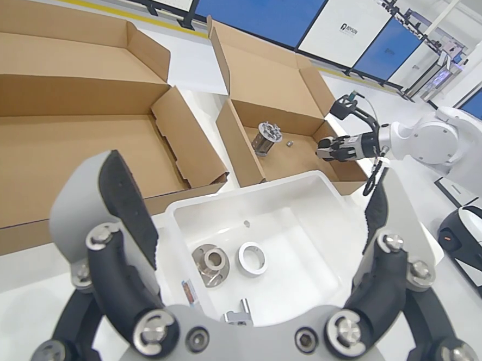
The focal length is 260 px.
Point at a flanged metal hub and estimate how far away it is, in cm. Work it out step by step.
Position in the image: (209, 265)
Edges: (204, 244), (221, 283)
Apparent size = √((221 − 204)² + (283 − 244)²) = 43 px
Actual size ≈ 5.6 cm
Distance = focal length × actual size ÷ apparent size = 260 × 5.6 ÷ 43 = 33.9 cm
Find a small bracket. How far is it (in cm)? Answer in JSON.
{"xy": [238, 313], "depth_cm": 31.9}
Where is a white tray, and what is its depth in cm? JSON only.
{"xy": [322, 197], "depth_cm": 45.5}
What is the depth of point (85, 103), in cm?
41.1
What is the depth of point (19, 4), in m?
0.43
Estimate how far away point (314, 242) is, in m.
0.48
